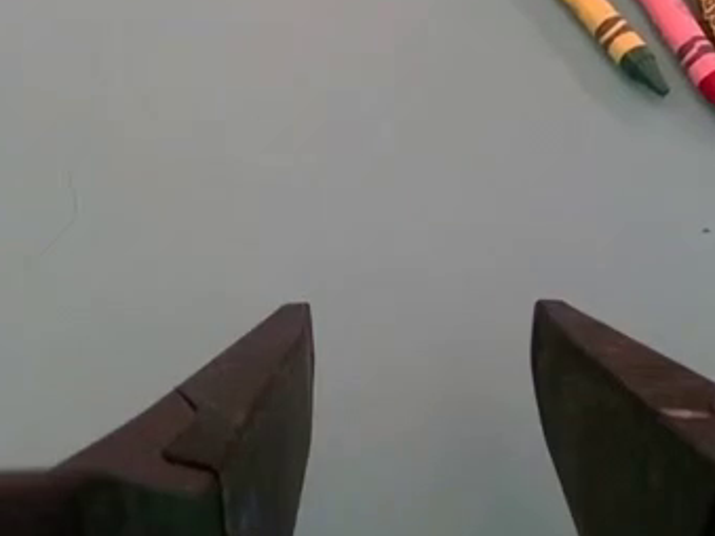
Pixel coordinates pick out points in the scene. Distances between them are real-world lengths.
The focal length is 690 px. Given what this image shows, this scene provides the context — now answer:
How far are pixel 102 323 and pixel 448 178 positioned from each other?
8.5 cm

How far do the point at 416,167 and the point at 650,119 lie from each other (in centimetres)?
6.2

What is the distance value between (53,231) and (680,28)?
6.58 inches

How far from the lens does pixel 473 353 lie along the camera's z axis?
0.143 meters

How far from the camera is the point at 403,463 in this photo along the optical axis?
0.437 feet

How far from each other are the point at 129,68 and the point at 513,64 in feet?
0.338

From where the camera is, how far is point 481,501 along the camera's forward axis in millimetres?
130

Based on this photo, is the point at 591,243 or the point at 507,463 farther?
the point at 591,243

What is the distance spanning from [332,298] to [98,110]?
81 millimetres

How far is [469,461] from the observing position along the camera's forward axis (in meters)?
0.133

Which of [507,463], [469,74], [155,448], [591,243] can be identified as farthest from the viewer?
[469,74]

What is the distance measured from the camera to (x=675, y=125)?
6.70 inches

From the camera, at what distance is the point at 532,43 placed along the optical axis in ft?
0.602

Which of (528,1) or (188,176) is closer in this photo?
(188,176)

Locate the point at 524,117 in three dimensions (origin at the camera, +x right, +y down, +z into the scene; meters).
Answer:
(0.042, -0.039, 0.172)

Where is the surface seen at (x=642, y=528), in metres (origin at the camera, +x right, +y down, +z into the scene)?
(0.031, 0.028, 0.075)

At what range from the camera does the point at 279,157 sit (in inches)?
6.56

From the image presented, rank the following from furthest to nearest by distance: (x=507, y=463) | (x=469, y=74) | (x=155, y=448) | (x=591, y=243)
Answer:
1. (x=469, y=74)
2. (x=591, y=243)
3. (x=507, y=463)
4. (x=155, y=448)

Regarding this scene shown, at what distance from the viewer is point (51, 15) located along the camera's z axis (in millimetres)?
190

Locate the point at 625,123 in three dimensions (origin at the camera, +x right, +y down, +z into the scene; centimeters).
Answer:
(6.8, -3.7, 17.1)

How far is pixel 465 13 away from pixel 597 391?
0.449ft

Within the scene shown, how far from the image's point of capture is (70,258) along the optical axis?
0.506 ft

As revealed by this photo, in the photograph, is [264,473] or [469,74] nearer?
[264,473]
